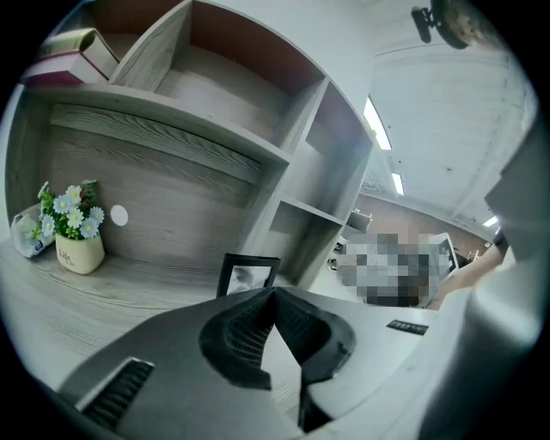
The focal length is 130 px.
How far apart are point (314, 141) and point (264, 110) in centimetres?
18.4

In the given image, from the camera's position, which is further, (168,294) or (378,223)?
(378,223)

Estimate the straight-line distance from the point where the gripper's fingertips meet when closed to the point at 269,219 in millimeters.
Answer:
138

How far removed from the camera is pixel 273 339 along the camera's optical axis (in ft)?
0.731

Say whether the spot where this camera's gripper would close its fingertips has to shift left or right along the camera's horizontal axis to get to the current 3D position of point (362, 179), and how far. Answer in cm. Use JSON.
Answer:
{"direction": "right", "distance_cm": 26.0}

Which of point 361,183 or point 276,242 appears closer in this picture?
point 361,183

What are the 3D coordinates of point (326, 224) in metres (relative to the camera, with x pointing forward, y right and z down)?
(0.411, 0.172, 0.014)

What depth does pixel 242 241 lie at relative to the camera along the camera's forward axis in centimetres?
29.2

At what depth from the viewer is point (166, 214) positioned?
254 millimetres

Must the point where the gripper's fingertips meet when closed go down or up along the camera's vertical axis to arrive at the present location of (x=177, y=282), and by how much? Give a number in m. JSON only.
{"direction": "down", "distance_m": 0.100}

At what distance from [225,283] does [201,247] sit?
0.156 m

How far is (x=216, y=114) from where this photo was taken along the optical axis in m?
0.229

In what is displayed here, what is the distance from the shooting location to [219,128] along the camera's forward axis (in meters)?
0.149

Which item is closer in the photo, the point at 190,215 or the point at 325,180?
the point at 190,215

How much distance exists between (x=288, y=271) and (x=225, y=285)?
32.6 cm

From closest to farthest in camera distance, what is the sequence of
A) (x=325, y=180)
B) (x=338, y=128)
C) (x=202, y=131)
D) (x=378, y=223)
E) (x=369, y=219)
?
(x=202, y=131) → (x=338, y=128) → (x=325, y=180) → (x=369, y=219) → (x=378, y=223)

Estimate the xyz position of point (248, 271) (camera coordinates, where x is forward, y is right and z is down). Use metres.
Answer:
(0.235, -0.050, 0.097)

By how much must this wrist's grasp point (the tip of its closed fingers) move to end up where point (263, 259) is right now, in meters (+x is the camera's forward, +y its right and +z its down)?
(0.135, -0.030, 0.024)

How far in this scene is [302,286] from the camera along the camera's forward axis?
432mm

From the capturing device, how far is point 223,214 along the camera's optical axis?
32.4cm

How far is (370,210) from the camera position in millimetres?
4740

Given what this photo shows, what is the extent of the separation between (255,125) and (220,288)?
0.372 m

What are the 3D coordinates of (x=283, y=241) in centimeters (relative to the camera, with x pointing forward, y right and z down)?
(45.7, 3.0, 7.7)

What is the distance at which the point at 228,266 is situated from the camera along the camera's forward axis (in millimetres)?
212

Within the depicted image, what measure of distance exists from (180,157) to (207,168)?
0.065m

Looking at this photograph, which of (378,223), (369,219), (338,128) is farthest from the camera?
(378,223)

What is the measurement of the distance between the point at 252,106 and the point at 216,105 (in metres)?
0.086
